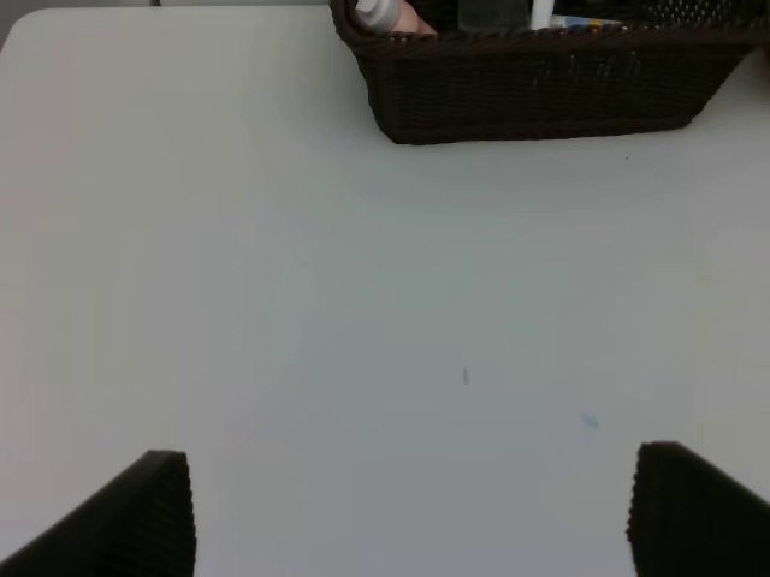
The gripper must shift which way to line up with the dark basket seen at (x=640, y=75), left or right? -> From the hand's current position, the dark basket seen at (x=640, y=75) is to the right.
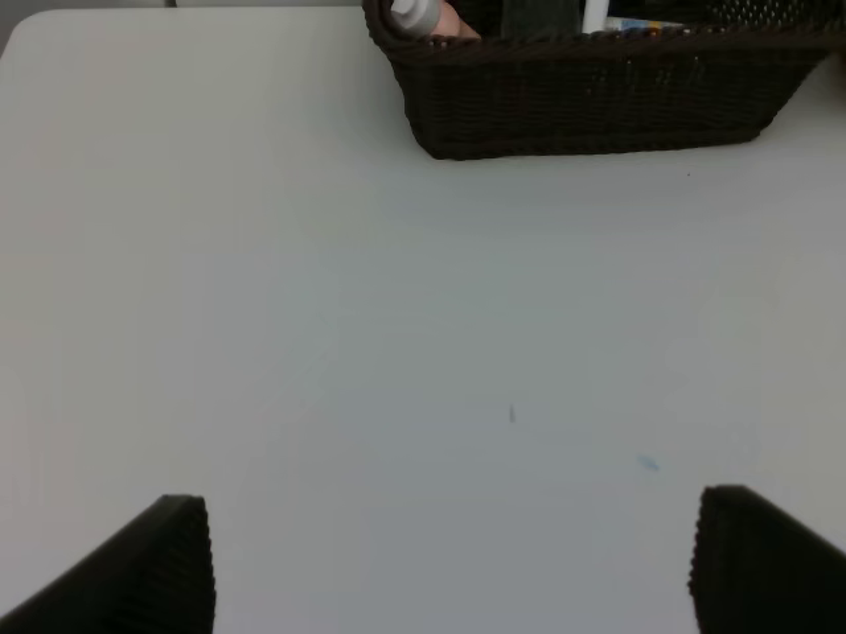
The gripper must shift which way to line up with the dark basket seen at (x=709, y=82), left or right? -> From the hand's current position, the dark basket seen at (x=709, y=82) is to the right.
